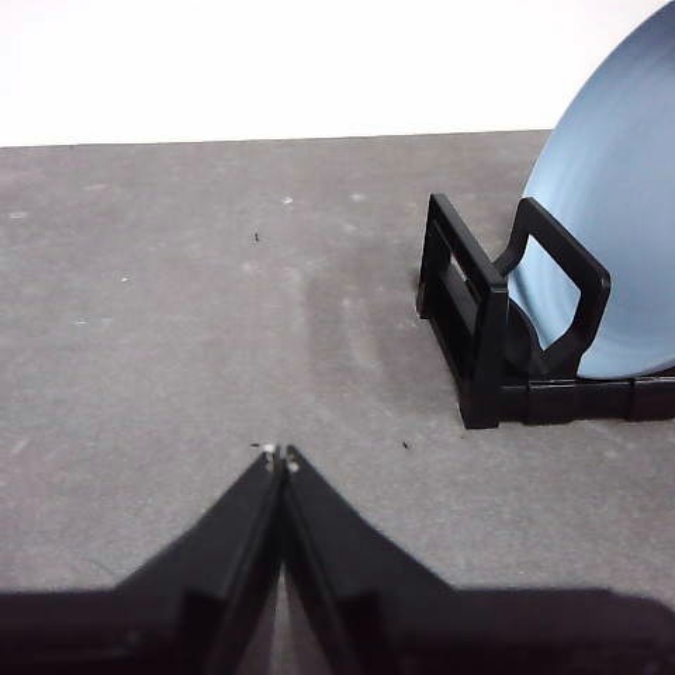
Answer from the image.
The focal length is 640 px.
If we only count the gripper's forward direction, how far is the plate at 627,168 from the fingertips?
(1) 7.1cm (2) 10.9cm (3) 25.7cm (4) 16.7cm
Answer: 3
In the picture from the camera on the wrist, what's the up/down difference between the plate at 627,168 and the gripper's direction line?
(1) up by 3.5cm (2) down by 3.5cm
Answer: 1
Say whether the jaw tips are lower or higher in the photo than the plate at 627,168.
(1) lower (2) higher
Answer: 1
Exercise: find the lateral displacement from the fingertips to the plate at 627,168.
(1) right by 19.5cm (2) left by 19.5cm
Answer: 1
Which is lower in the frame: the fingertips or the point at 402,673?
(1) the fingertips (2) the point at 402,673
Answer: 2
